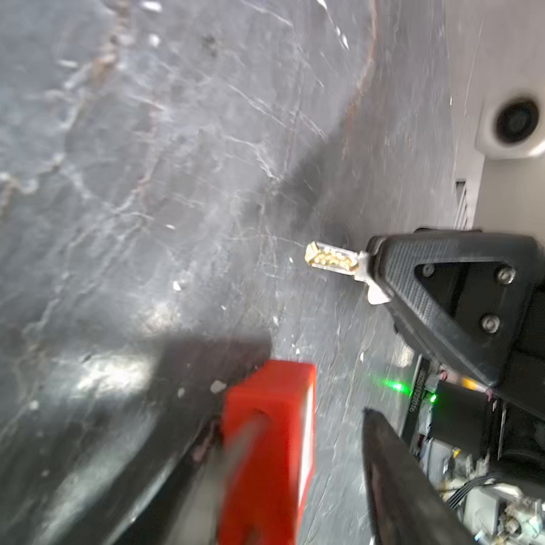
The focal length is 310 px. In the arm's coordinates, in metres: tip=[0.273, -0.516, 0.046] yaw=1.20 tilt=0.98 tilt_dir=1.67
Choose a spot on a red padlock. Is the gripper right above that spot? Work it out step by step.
Red padlock: at (266, 448)
Going straight down, the gripper lands at: (293, 434)
Error right in the image ≈ -0.011 m
Error up in the image ≈ 0.001 m
Image right, in the arm's axes = (cos(yaw), sin(yaw)) = (cos(1.20), sin(1.20)) = (0.362, 0.932)
Image up, in the arm's axes = (-sin(yaw), cos(yaw)) = (-0.932, 0.362)
Move = error right × image right + error up × image up = -0.011 × (0.362, 0.932) + 0.001 × (-0.932, 0.362) = (-0.005, -0.010) m
New position = tip + move = (0.273, -0.516) + (-0.005, -0.010) = (0.268, -0.526) m
Length of the move = √((-0.005)² + (-0.010)²) = 0.011 m
Lined up (within 0.02 m)? 0.011 < 0.02, so yes
